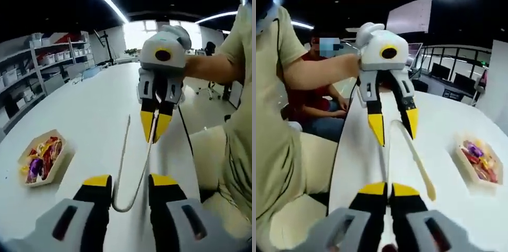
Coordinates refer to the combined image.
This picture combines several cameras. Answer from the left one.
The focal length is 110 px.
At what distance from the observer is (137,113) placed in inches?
13.46

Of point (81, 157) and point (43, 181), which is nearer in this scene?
point (43, 181)

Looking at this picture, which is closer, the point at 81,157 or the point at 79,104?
the point at 81,157

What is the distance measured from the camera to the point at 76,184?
187 mm

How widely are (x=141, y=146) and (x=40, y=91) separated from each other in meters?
2.722

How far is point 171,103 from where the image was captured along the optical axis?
0.534 ft

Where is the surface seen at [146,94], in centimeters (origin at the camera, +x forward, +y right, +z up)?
(17.4, 3.3, 5.1)

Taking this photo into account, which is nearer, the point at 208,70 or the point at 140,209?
the point at 140,209

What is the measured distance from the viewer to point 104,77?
903 millimetres

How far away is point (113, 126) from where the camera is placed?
0.312 metres

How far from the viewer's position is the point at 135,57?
8.948ft

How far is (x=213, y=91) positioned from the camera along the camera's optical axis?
178.2 cm

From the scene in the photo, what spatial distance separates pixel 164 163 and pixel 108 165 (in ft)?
0.365

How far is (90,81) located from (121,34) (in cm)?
486.2

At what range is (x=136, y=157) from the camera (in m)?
0.219

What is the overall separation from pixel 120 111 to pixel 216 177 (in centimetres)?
37.9

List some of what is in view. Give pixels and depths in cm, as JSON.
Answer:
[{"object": "white table", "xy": [89, 105], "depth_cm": 46.7}]

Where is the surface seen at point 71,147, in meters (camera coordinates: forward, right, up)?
(0.274, -0.149, -0.059)
